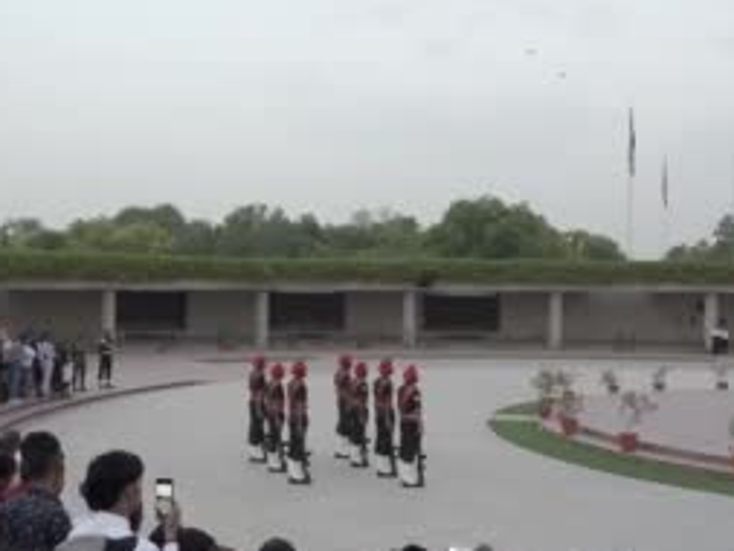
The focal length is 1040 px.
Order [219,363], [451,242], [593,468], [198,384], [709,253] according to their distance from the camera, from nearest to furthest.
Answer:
1. [593,468]
2. [198,384]
3. [219,363]
4. [451,242]
5. [709,253]

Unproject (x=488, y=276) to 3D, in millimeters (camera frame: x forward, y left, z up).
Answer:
(35227, -4065, -71)

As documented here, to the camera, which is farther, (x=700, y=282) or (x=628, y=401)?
(x=700, y=282)

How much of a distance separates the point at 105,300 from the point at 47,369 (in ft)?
41.0

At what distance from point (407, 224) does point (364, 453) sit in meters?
45.6

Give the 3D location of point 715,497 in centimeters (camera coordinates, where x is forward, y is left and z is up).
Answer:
(1143, -377, -242)

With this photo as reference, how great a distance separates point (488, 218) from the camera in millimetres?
47741

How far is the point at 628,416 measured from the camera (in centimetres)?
1643

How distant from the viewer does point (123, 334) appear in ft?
115

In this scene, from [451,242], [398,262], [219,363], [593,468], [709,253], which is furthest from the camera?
[709,253]

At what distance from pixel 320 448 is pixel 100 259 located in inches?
682

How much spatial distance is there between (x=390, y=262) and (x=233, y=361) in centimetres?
712

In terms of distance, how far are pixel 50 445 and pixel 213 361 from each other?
25962 millimetres

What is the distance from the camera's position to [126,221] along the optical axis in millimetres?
60529

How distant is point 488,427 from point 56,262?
16.4 metres

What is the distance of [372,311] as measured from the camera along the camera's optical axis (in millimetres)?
37921

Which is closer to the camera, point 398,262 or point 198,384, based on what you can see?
point 198,384

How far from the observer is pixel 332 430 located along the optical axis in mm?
16436

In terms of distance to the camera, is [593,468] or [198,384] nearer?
[593,468]

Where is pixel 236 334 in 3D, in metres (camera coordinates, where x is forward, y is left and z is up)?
(36.23, 4.62, -2.11)

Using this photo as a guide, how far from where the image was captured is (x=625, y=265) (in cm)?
3524

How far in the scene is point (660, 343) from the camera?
1485 inches

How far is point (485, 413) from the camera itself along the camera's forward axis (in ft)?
62.3
